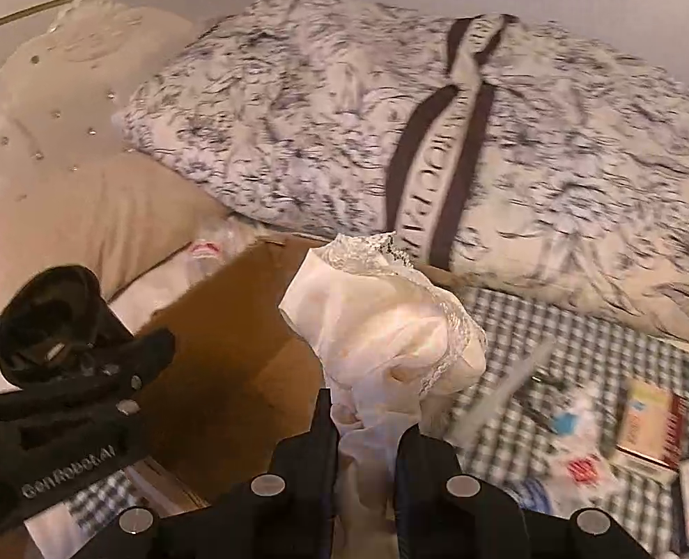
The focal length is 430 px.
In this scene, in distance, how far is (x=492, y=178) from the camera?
0.56m

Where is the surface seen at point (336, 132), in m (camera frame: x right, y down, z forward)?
(-0.013, -0.233, 0.655)

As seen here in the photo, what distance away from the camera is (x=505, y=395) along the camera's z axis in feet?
1.38

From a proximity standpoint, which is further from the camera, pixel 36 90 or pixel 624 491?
pixel 36 90

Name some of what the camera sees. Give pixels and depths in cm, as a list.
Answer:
- cream lacy cloth (391, 326): 10.4 cm

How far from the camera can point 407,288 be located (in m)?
0.11

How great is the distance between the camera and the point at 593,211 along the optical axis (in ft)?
1.59

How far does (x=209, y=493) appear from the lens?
0.35 m

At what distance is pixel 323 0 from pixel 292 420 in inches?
36.29

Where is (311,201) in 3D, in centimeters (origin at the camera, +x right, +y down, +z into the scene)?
(-5.1, -12.1, 66.1)

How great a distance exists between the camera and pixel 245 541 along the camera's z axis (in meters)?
0.06

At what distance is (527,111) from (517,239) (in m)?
0.25

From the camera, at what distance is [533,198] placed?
1.726 ft

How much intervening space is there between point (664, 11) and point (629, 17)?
110 mm

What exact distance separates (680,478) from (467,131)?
0.53m

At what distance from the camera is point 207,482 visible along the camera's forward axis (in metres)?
0.36

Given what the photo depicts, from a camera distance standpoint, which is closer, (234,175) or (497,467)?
(497,467)

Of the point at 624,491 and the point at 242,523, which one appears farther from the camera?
the point at 624,491
